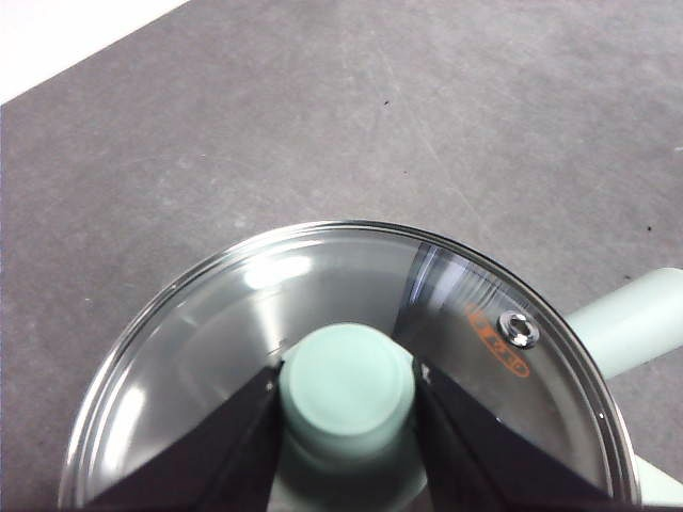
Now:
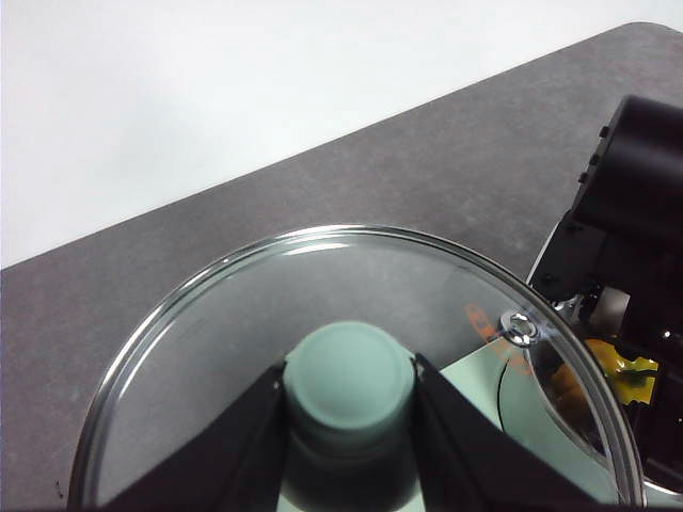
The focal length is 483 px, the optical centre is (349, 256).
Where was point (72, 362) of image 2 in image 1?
out of view
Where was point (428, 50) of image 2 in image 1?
out of view
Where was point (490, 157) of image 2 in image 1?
[192, 106]
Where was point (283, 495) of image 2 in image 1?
moved
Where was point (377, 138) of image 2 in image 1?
[24, 115]
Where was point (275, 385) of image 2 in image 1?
on the gripper
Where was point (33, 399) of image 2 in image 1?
out of view
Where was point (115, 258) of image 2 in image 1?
out of view
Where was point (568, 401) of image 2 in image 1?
moved
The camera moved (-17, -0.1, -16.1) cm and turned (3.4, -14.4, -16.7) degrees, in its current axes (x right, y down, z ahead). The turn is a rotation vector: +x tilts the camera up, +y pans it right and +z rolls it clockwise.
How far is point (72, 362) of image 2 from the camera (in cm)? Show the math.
In image 1: out of view, so can't triangulate
Depth ~ 46.9 cm
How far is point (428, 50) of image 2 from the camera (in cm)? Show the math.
In image 1: out of view, so can't triangulate
Depth ~ 66.0 cm
